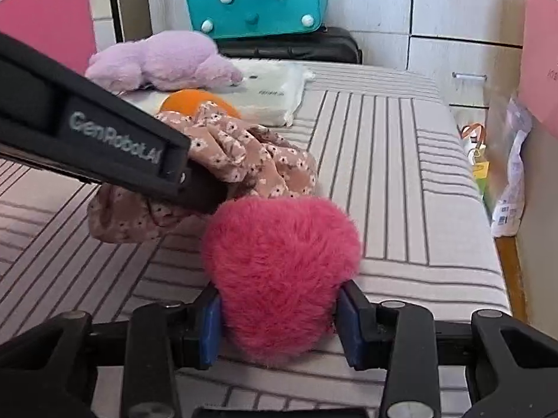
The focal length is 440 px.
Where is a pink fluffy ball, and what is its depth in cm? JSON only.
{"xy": [278, 259], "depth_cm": 13.1}
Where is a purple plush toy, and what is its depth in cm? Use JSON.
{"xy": [173, 60], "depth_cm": 29.7}
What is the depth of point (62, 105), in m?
0.078
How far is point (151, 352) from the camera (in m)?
0.077
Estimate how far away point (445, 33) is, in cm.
101.9
